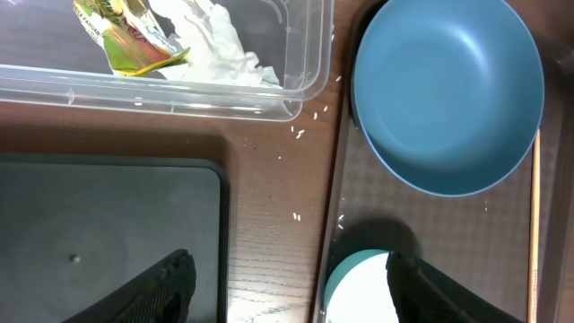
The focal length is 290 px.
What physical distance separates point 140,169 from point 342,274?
0.21m

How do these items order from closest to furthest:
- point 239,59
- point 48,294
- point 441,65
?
1. point 239,59
2. point 48,294
3. point 441,65

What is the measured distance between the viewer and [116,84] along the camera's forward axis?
0.17m

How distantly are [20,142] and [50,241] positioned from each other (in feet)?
0.29

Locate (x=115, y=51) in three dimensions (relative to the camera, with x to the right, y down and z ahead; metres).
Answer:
(-0.124, -0.078, 0.205)

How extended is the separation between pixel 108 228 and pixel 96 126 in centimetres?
9.2

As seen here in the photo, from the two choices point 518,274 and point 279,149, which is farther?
point 518,274

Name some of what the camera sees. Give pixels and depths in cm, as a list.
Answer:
- crumpled white tissue (220,48): 22.2 cm
- yellow-green snack wrapper (130,40): 21.3 cm

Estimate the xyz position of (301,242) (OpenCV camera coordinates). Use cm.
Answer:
(1.3, 8.2, 29.6)

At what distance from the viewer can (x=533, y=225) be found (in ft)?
1.14

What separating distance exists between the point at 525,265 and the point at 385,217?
0.644 feet

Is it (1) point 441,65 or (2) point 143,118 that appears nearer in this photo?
(2) point 143,118

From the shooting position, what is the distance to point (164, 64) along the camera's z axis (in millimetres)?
208

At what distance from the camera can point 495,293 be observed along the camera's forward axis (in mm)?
340

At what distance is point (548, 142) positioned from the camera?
1.142ft

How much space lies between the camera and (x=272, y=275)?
291 mm

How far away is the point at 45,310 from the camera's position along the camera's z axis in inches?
9.89

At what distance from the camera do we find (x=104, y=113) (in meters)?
0.26
